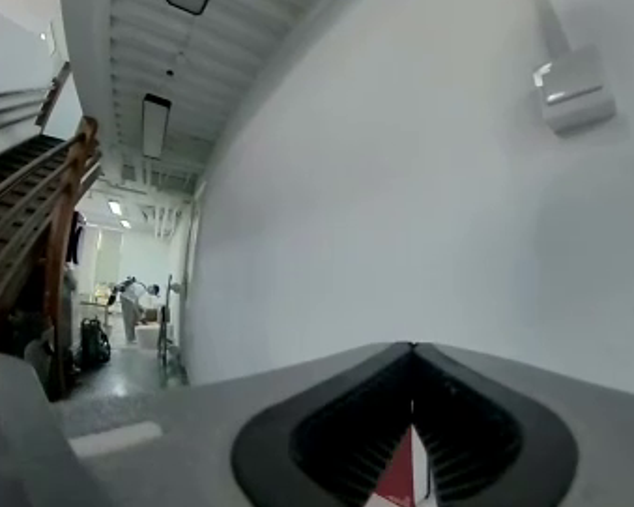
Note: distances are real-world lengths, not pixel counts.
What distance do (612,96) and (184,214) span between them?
420.4 centimetres

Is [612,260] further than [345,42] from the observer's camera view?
No

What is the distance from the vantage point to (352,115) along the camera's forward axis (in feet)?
2.084

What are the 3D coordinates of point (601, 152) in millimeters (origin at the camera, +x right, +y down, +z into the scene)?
(300, -103, 189)

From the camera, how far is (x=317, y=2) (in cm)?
106.3

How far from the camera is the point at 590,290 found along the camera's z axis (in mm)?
208

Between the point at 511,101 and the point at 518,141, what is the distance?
6.5cm

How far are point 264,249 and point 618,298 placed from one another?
981 millimetres

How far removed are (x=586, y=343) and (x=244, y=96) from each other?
2297 millimetres

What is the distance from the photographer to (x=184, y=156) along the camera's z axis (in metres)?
2.779

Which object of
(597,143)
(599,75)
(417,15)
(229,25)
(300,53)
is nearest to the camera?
(599,75)

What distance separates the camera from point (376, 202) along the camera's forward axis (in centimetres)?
52.9

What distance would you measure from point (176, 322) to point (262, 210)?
3.168 metres

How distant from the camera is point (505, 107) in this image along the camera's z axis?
11.56 inches

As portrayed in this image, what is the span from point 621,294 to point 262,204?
1081mm

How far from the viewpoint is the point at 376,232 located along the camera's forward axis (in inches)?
20.55

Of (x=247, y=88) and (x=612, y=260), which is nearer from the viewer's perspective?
(x=612, y=260)

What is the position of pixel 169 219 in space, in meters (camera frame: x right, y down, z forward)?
(-2.107, -0.414, 4.090)

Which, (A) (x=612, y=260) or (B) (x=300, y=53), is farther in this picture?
(B) (x=300, y=53)

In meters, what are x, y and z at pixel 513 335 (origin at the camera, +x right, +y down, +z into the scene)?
(0.228, 0.111, 0.287)

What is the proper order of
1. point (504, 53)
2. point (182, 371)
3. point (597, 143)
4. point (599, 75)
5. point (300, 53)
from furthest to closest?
point (182, 371), point (300, 53), point (504, 53), point (597, 143), point (599, 75)

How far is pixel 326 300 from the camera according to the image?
66.2 cm

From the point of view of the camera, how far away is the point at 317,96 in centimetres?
82.9
